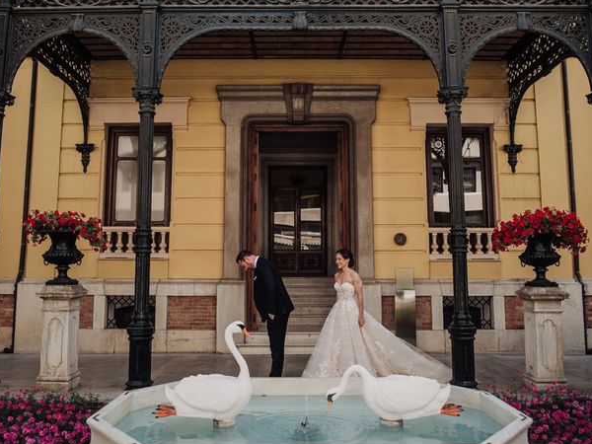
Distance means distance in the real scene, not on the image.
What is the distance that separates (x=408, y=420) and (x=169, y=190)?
6675mm

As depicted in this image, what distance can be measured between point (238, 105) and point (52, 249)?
14.7 feet

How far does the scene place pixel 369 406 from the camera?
353 cm

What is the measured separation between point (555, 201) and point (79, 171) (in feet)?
29.9

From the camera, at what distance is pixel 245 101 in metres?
8.96

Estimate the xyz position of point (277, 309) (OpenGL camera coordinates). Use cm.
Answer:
(-24, -116, -609)

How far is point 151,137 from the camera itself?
6.15 metres

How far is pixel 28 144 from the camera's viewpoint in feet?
28.9

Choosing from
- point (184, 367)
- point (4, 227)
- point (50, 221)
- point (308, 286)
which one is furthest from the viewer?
point (308, 286)

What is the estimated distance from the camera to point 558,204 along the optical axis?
8660 mm

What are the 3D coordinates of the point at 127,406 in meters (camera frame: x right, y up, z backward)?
(-1.41, -1.54, -3.82)

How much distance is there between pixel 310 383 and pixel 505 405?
1678 mm

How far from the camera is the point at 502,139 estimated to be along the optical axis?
29.2 feet

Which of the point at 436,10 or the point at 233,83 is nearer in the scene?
the point at 436,10

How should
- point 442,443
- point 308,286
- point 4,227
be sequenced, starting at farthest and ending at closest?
point 308,286
point 4,227
point 442,443

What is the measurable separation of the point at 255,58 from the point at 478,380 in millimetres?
6856

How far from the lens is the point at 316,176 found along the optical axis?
13.4m

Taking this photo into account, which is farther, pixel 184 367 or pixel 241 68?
pixel 241 68

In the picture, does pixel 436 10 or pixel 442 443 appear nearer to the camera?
pixel 442 443

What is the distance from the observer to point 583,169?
8691mm

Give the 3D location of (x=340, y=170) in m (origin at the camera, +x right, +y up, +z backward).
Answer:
(0.92, 1.06, -9.39)

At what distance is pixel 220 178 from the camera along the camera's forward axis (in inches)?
348

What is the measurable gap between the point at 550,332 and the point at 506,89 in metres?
5.20
